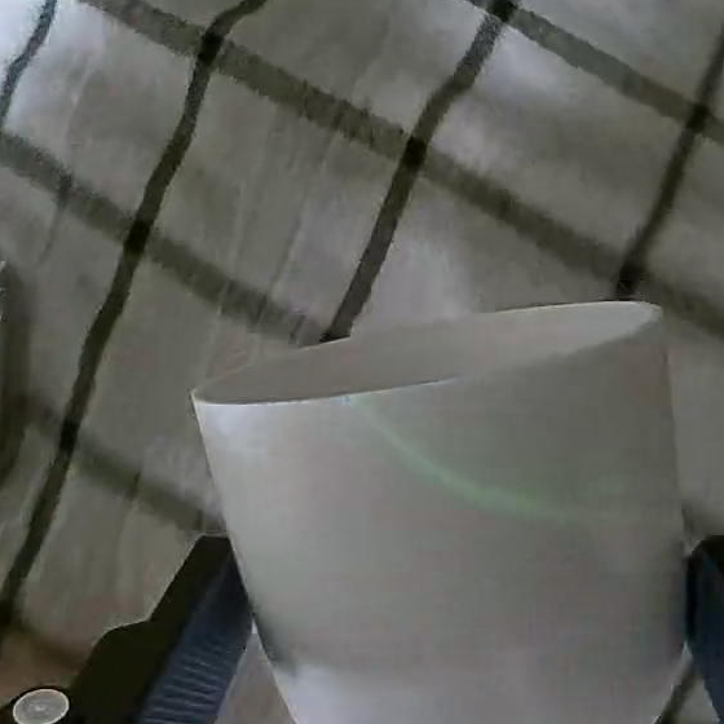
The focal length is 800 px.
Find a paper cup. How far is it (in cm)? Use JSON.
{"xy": [450, 507], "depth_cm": 8.3}
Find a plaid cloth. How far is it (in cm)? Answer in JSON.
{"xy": [363, 12], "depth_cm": 20.0}
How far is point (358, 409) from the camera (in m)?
0.082
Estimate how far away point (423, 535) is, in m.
0.083
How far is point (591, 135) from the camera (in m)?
0.204
